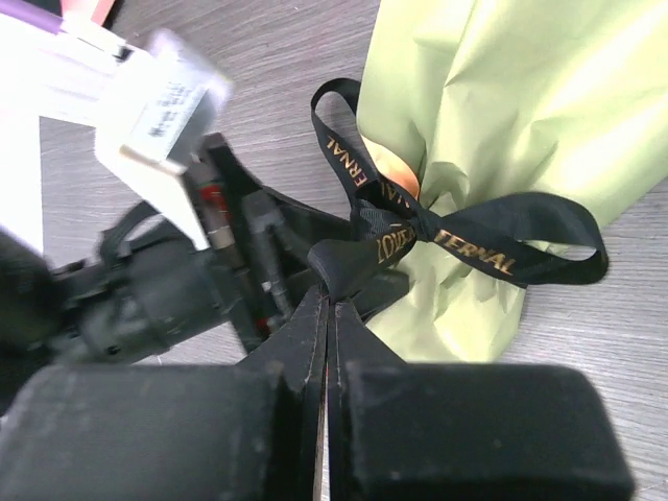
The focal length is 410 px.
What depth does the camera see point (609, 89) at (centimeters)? Approximately 16.6 cm.
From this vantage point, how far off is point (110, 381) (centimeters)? Approximately 3.4 cm.
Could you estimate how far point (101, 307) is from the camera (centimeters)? Approximately 17.4 cm.
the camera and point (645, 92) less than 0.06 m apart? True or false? False.
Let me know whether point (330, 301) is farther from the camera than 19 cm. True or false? False.
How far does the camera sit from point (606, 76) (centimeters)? Approximately 16.5 cm.
